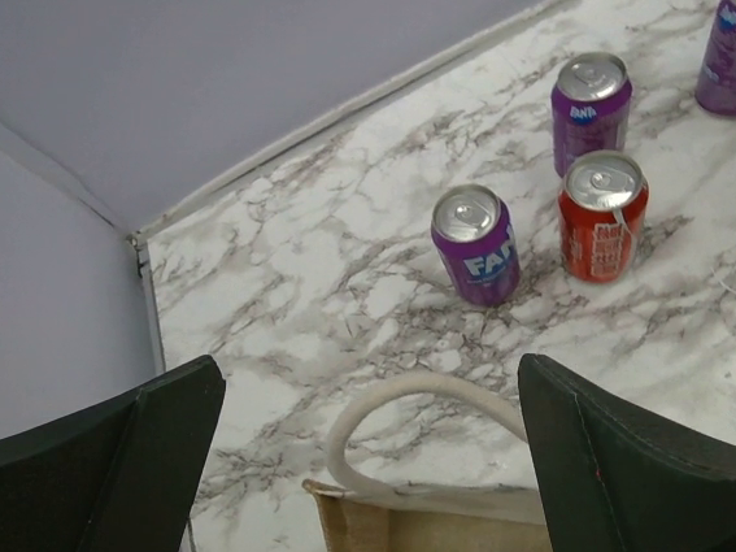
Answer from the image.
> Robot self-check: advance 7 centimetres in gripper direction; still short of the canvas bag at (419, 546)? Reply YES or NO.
NO
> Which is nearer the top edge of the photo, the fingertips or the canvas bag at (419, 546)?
the fingertips
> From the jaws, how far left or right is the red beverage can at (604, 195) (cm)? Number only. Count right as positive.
16.2
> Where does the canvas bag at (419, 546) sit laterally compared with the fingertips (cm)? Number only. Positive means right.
2.8
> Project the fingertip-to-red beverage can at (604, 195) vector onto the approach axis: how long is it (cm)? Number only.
21.4
